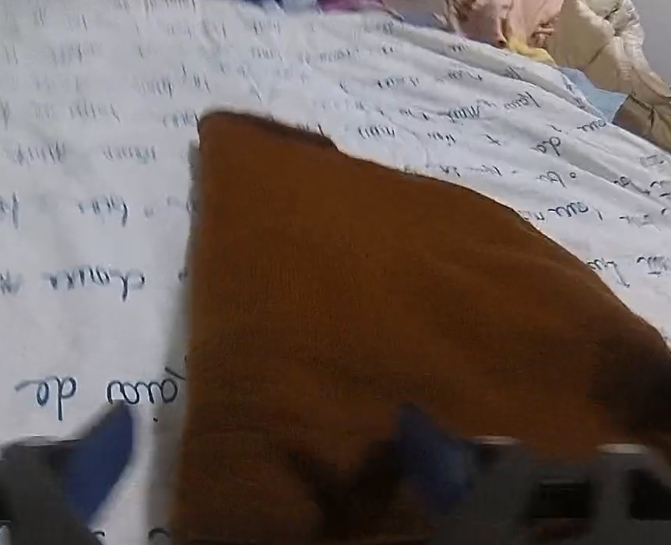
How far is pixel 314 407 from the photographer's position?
0.546 ft

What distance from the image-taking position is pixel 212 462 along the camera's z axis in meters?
0.156

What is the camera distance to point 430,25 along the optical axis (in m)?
1.290

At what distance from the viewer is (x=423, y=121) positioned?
52.1cm

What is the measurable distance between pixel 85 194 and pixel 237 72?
272 millimetres

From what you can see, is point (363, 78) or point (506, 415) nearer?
point (506, 415)

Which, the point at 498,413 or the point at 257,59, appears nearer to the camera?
the point at 498,413

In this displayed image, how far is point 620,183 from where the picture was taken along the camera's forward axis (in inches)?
18.89

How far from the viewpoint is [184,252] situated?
0.909 ft

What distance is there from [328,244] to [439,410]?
0.327 ft

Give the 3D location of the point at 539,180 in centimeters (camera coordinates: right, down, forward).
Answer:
(17.1, -7.6, 45.9)

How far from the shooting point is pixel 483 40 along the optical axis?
1.029 meters

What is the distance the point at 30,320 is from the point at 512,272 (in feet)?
0.675

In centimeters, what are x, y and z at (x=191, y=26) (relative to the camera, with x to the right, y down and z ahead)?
(-15.8, -27.8, 60.1)

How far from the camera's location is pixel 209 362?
183 mm

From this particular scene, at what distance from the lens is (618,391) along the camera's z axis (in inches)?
7.59

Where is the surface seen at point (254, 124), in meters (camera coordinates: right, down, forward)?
(-0.052, -0.097, 0.371)

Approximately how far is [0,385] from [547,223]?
357 mm

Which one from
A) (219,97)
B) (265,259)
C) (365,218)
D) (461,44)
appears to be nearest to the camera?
(265,259)

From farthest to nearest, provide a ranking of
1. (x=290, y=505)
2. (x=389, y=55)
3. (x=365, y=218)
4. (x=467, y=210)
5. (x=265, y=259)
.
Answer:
(x=389, y=55)
(x=467, y=210)
(x=365, y=218)
(x=265, y=259)
(x=290, y=505)

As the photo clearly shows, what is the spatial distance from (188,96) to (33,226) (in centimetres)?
22.0

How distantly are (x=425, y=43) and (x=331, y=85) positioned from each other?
0.874 feet

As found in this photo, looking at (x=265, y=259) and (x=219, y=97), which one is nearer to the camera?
(x=265, y=259)
